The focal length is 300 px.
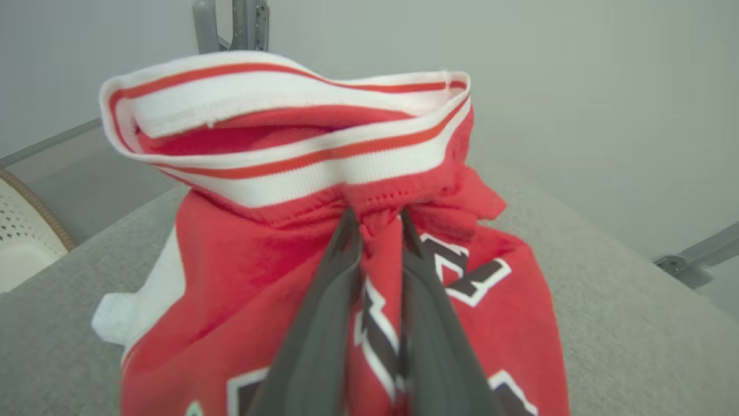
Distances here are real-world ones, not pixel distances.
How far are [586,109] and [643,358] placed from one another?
39.8 centimetres

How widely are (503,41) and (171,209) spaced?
501 mm

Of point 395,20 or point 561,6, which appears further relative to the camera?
point 395,20

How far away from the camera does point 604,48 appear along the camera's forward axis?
1.290 ft

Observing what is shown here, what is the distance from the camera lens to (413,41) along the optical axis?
53.3 centimetres

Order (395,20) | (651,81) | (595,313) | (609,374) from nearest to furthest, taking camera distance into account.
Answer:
(609,374), (595,313), (651,81), (395,20)

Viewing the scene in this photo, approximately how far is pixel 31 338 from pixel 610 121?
2.072ft

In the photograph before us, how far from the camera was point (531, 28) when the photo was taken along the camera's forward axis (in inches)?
16.81

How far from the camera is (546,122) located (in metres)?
0.495

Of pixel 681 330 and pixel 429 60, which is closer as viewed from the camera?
pixel 681 330

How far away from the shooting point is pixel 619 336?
0.189m

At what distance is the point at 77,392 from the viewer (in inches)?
4.43

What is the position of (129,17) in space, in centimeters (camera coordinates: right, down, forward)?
(-39.3, -31.2, 46.0)

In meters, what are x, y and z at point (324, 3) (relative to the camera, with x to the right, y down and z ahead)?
(-0.083, -0.380, 0.540)

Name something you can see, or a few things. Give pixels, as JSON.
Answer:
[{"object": "garment", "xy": [249, 282]}]

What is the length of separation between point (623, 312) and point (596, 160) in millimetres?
381

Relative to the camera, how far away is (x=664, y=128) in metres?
0.410

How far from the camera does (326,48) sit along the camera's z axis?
600 mm
